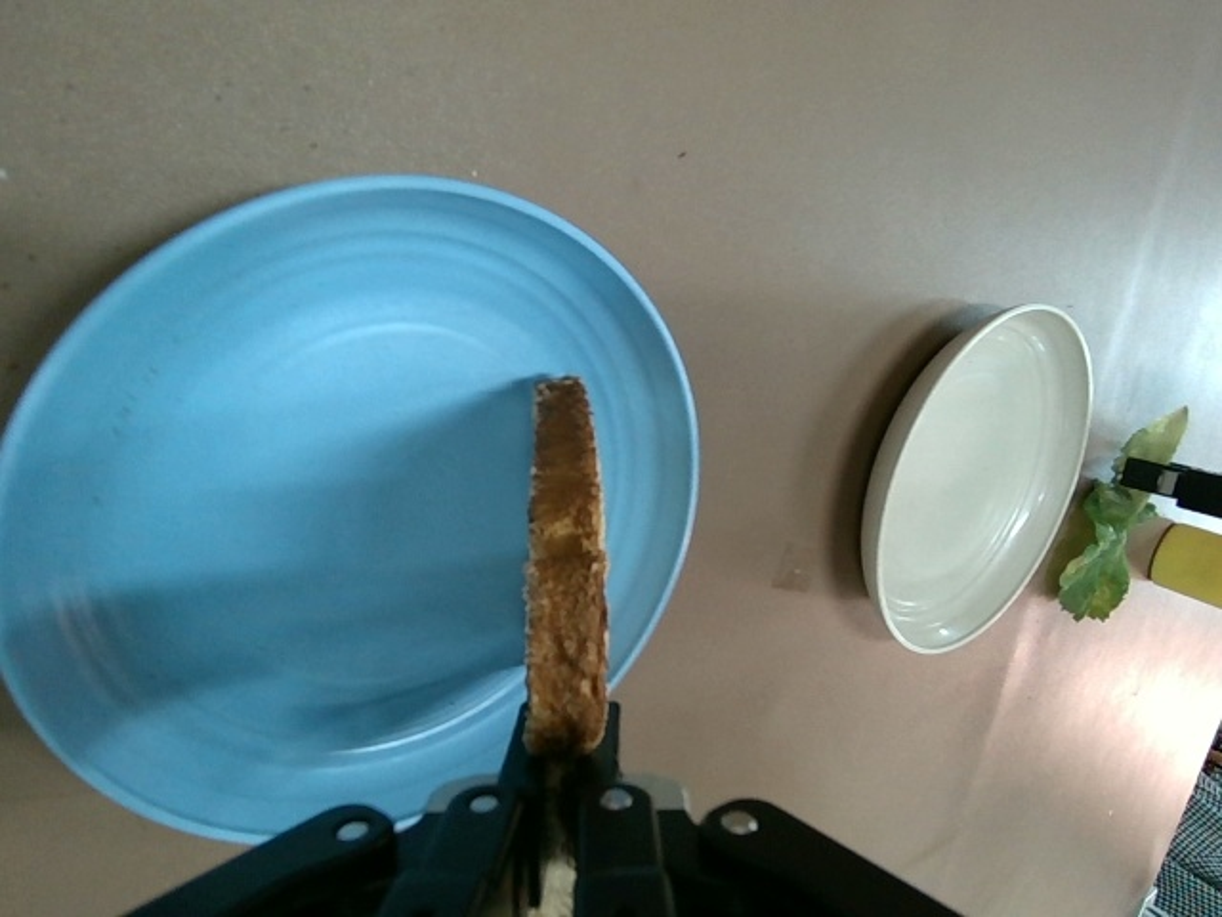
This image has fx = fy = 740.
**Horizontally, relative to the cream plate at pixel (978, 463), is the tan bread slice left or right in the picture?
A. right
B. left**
B. left

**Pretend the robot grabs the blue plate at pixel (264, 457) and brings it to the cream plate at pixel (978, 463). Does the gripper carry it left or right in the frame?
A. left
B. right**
B. right

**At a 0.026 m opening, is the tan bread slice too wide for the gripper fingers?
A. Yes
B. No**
B. No

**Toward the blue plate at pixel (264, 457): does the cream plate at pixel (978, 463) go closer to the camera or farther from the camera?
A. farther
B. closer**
B. closer

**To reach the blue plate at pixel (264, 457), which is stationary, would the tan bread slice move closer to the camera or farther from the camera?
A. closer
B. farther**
B. farther

